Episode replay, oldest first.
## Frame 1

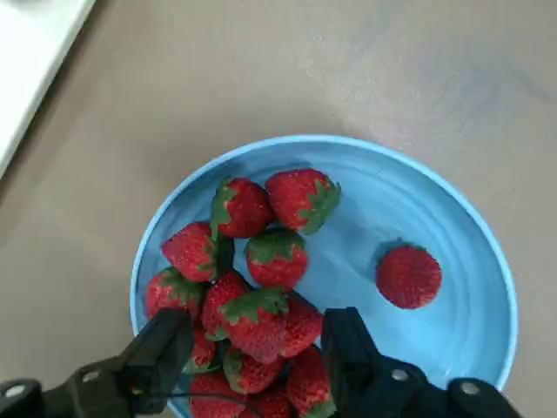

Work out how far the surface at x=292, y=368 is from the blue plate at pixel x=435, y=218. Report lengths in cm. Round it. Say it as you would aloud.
eleven centimetres
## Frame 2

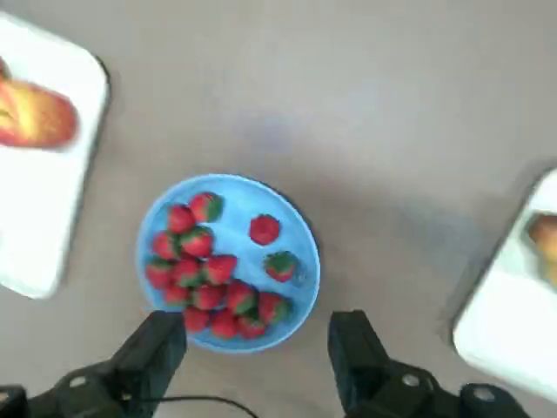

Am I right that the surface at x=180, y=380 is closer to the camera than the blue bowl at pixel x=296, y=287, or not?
no
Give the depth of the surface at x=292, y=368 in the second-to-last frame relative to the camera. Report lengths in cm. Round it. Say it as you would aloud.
nineteen centimetres
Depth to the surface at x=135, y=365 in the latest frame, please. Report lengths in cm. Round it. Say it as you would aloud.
ten centimetres
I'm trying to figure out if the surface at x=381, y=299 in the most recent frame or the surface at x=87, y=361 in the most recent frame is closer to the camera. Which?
the surface at x=381, y=299 in the most recent frame
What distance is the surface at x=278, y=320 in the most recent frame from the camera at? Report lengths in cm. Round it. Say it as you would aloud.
thirty-five centimetres
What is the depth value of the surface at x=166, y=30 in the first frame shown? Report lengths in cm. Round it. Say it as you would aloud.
eighteen centimetres
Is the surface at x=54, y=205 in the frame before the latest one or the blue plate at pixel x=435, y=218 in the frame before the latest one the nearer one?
the blue plate at pixel x=435, y=218 in the frame before the latest one
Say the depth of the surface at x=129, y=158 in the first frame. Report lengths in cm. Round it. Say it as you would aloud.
twenty centimetres
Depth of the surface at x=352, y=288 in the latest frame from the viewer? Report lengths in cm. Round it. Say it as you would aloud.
thirty-six centimetres
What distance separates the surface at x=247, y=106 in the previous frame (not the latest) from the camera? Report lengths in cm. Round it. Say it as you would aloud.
eighteen centimetres
